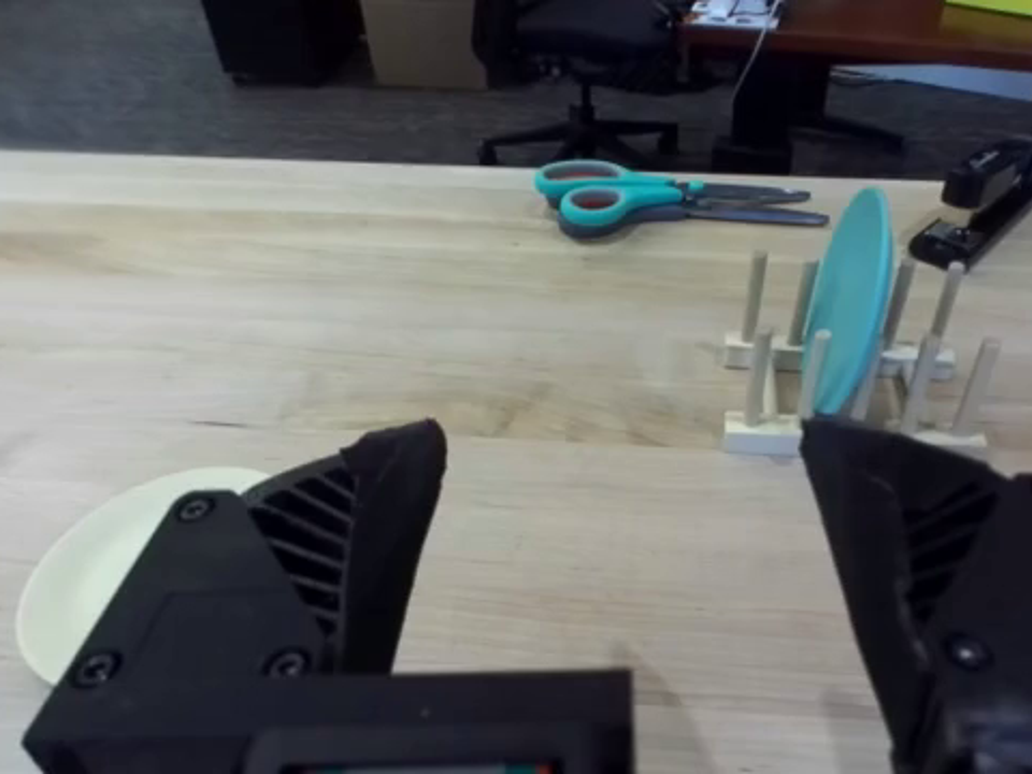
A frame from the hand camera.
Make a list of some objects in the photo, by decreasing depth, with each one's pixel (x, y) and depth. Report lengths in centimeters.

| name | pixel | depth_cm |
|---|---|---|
| teal scissors | [590, 198] | 56.2 |
| light blue plate | [850, 295] | 36.4 |
| white plate | [76, 579] | 33.6 |

